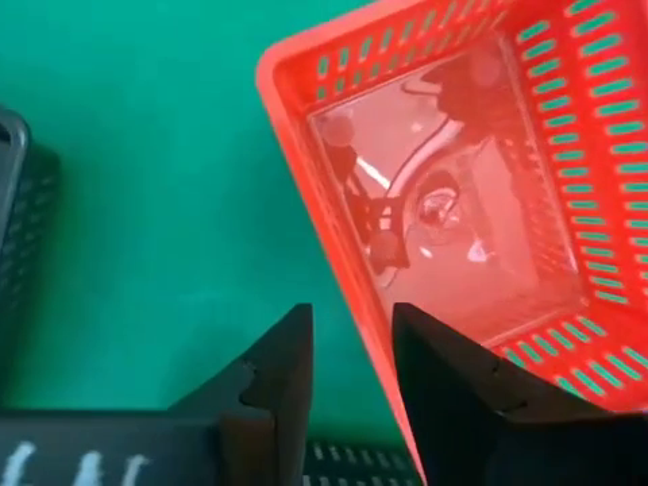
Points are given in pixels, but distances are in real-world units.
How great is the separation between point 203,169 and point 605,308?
182 mm

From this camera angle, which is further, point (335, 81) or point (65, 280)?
point (65, 280)

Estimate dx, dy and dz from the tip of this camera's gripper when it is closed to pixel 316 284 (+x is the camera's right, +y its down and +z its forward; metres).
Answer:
(-0.010, -0.001, 0.083)

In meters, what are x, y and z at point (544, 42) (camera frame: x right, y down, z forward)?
(0.083, -0.076, 0.168)

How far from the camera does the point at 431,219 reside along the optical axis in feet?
0.63

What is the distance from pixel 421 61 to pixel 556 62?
49 mm

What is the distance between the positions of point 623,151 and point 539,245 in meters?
0.05

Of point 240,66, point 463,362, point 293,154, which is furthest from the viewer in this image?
point 240,66

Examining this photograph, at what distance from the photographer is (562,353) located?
18.6cm

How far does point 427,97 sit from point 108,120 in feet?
0.43

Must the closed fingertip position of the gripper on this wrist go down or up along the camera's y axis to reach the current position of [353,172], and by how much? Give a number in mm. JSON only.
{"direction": "up", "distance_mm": 49}

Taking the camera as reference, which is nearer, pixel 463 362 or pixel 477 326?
pixel 463 362

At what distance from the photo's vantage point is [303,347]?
0.08 metres

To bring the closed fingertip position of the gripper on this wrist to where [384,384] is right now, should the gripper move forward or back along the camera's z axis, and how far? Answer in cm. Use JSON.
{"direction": "forward", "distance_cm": 3.1}

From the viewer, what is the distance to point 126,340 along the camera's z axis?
0.19m

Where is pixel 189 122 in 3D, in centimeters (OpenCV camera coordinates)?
(-5.5, -4.9, 17.8)

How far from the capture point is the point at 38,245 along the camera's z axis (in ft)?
0.58

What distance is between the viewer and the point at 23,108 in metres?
0.17

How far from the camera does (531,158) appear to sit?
0.19m

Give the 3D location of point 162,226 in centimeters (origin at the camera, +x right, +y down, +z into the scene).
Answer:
(-6.8, -0.7, 18.3)

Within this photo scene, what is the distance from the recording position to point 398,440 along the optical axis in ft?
0.68

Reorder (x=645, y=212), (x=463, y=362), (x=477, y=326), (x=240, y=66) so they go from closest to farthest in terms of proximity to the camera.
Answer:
(x=463, y=362) → (x=645, y=212) → (x=240, y=66) → (x=477, y=326)

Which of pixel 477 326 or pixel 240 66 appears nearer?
pixel 240 66

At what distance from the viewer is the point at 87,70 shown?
17.1 cm

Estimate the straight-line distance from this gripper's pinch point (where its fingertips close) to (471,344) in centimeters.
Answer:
3.5

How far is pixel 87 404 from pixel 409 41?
20.1 cm

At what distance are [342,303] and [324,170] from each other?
58 mm
